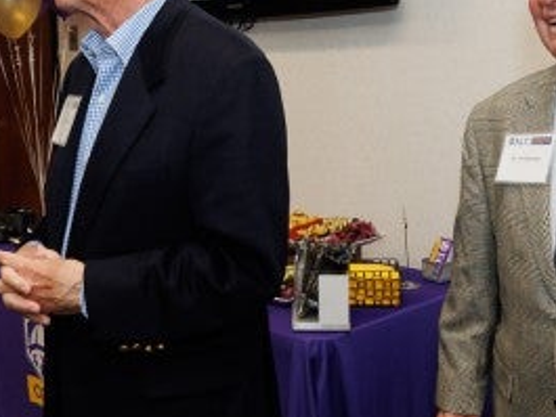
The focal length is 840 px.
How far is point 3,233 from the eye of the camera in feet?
10.5

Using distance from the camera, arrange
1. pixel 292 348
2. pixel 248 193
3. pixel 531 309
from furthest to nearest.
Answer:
pixel 292 348 → pixel 531 309 → pixel 248 193

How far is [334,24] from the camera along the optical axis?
2949mm

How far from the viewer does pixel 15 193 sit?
4.77 m

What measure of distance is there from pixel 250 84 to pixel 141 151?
18 cm

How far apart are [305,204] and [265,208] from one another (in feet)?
6.53

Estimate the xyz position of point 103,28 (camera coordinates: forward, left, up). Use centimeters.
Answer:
(133, 28, 29)

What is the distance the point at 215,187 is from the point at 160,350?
26 centimetres

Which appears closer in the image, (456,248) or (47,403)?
(47,403)

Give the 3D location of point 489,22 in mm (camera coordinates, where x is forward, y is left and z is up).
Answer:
(2587, -621, 558)

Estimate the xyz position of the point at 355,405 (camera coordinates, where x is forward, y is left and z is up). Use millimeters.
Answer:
(2099, -175, -462)

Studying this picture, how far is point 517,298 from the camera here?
154 centimetres

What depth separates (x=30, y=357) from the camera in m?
2.99

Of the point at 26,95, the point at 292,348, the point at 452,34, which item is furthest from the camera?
the point at 26,95

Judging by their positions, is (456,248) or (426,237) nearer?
(456,248)

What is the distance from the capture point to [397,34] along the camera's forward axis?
2791 millimetres

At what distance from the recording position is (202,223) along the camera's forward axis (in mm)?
1194

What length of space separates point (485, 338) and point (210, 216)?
27.8 inches

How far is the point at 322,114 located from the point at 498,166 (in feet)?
5.02

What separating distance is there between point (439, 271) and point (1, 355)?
168cm

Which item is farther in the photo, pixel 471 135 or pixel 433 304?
pixel 433 304

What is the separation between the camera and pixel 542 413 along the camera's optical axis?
1.50 meters

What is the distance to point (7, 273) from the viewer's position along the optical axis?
3.97 ft
